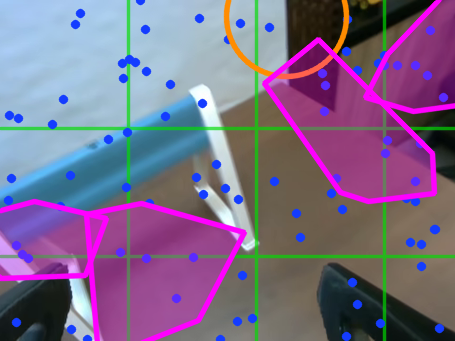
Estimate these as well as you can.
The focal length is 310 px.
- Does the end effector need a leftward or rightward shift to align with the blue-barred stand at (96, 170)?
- left
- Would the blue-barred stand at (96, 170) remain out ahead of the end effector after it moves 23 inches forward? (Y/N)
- N
